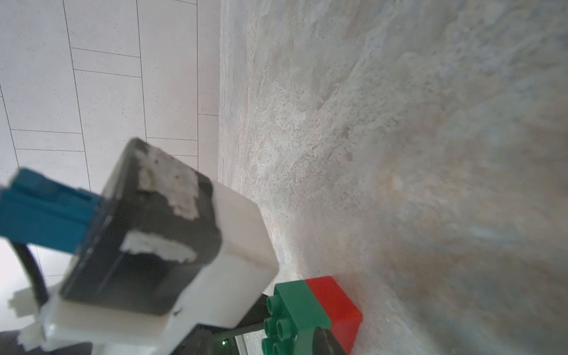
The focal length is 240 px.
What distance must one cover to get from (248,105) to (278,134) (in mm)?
121

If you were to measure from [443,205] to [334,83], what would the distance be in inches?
3.60

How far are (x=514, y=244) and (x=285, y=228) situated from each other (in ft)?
0.529

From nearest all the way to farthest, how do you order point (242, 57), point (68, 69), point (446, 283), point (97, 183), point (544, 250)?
point (544, 250) → point (446, 283) → point (242, 57) → point (68, 69) → point (97, 183)

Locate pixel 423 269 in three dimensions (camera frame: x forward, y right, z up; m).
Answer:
(0.098, 0.055, -0.035)

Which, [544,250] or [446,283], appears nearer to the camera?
[544,250]

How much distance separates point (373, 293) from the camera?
12.0 cm

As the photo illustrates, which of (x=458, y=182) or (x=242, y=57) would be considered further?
(x=242, y=57)

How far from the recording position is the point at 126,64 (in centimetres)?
53.8

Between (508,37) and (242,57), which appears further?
(242,57)

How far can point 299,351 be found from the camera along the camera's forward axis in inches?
4.62

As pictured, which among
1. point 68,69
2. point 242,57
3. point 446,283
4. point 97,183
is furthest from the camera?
point 97,183

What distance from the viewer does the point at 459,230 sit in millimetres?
87

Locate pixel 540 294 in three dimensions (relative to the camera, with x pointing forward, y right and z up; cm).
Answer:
(6.8, 6.8, -3.0)

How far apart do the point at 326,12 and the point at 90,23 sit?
0.588 m

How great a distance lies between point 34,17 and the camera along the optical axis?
1.511 feet

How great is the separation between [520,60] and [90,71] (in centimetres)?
68.6

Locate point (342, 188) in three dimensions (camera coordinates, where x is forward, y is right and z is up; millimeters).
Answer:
(145, 34, -7)

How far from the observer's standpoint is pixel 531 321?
0.227ft

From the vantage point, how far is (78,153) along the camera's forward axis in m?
0.530

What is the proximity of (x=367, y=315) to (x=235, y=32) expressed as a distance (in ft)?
1.331

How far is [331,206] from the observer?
15.5 cm

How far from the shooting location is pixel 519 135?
0.075 meters
